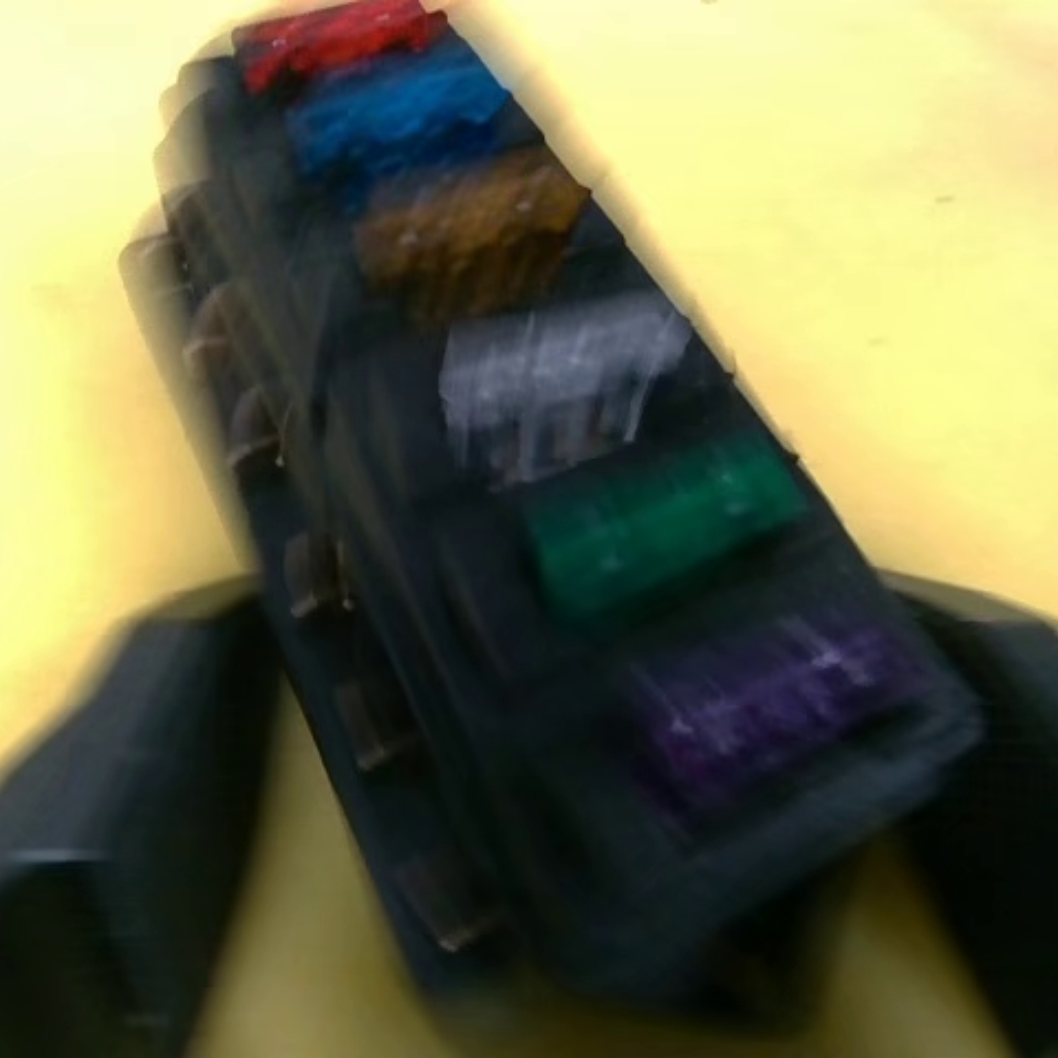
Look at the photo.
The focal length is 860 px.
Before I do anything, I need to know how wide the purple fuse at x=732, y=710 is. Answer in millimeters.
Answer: Approx. 10 mm
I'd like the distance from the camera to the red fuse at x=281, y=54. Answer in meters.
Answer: Approx. 0.105 m
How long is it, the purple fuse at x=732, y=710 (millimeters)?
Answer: Approx. 22 mm
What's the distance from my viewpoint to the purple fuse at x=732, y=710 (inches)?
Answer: Approx. 2.6 in
